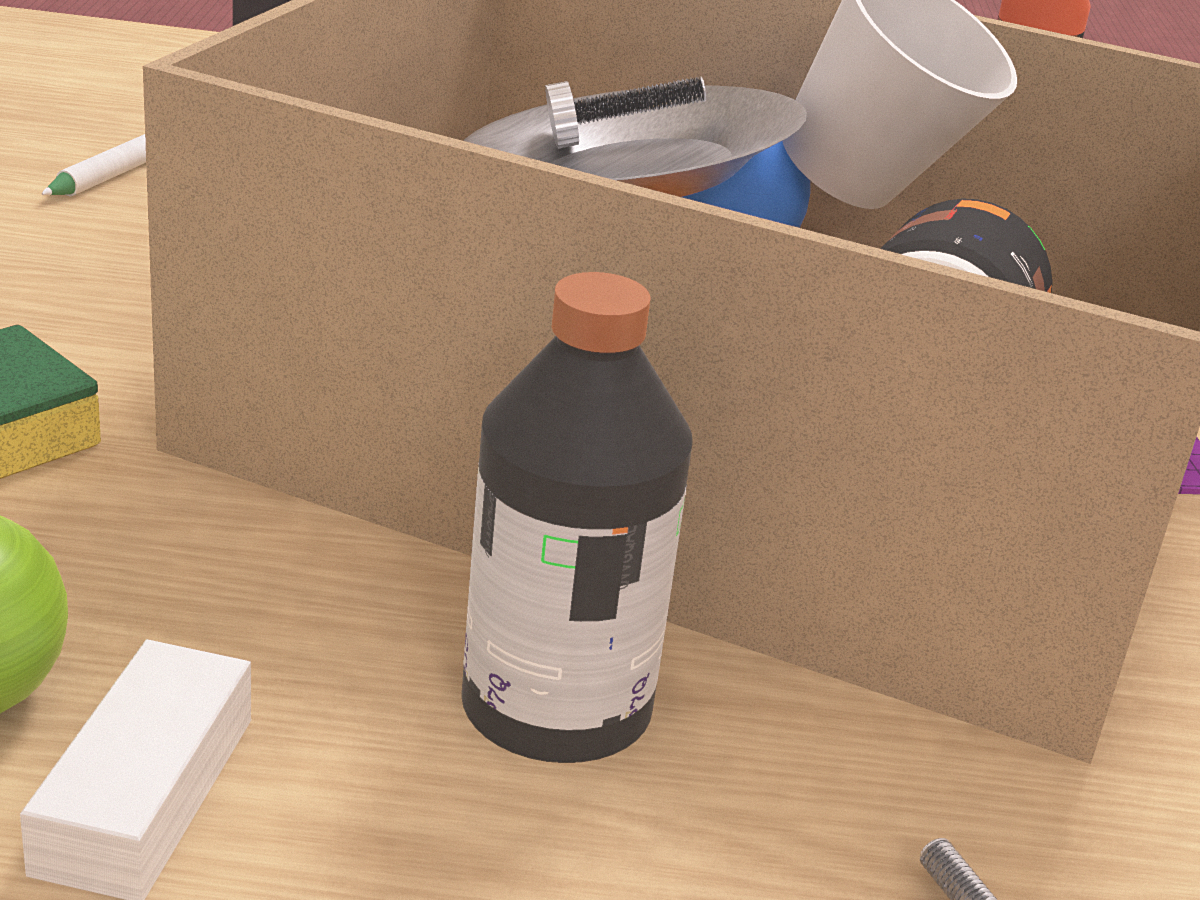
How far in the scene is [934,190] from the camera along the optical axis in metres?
0.864

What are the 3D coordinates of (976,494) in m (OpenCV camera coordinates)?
(0.129, 0.015, 0.597)

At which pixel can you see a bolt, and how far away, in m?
(613, 105), 0.784 m

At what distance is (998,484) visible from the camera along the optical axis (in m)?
0.592

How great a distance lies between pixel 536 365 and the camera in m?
0.555

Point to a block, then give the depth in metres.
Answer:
(137, 771), 0.537 metres

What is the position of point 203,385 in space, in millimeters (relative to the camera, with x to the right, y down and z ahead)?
(-163, -26, 716)

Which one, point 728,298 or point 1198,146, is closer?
point 728,298

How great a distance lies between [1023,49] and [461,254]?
327 mm

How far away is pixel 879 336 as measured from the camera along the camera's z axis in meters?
0.585

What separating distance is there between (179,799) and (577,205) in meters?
0.239

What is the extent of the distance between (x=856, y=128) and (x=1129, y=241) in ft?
0.546

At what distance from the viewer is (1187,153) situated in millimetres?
807

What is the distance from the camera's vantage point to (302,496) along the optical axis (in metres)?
0.722

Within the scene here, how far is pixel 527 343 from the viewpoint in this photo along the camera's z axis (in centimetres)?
64.3

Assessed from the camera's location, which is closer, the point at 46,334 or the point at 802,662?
the point at 802,662

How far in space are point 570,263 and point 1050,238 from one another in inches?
12.92

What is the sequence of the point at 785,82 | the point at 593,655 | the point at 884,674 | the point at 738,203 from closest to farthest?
1. the point at 593,655
2. the point at 884,674
3. the point at 738,203
4. the point at 785,82

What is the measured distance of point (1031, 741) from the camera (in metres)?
0.634
